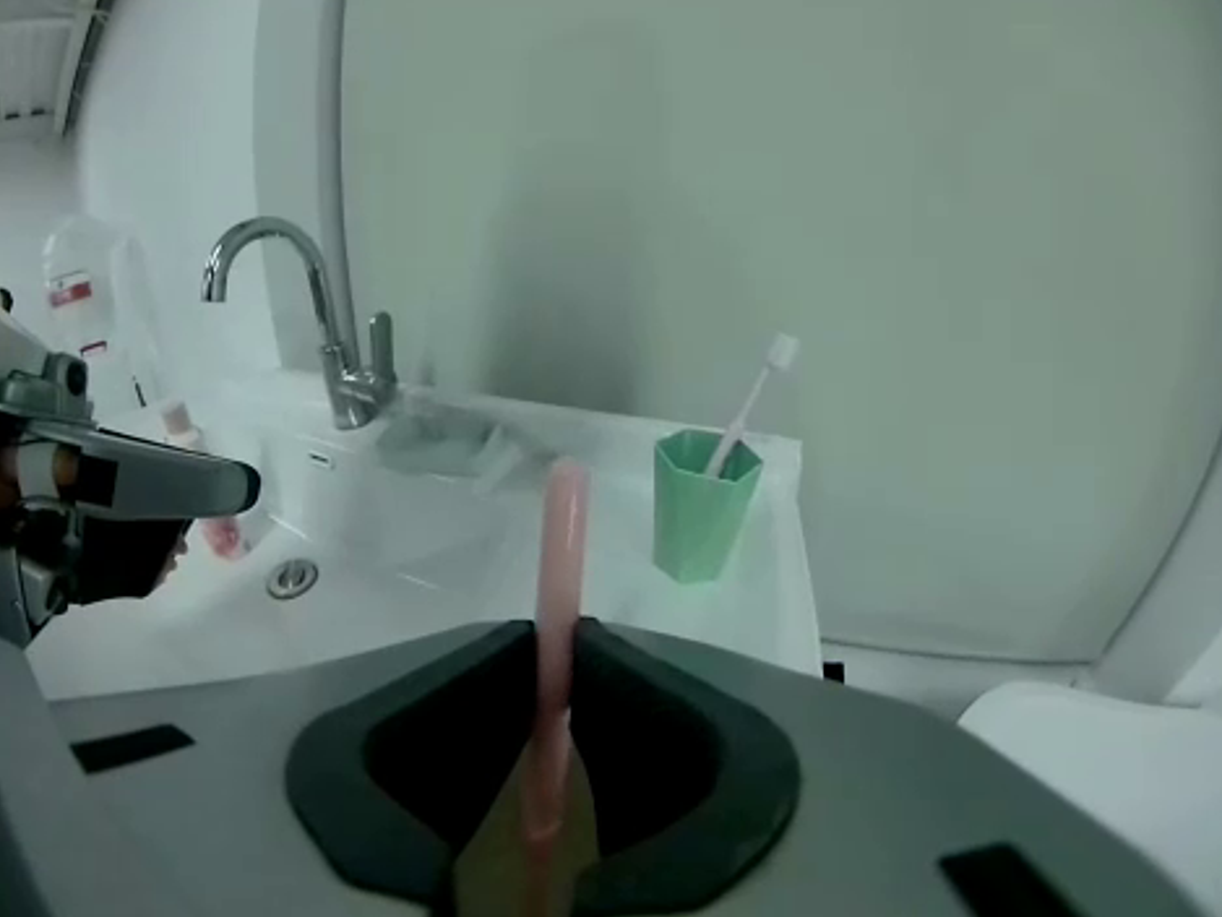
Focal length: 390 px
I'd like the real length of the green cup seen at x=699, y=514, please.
10.2 centimetres.

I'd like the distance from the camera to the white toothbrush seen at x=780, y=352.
23.9 centimetres.

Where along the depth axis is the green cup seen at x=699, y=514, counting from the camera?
23.4 centimetres.

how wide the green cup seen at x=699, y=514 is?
5.8 centimetres.

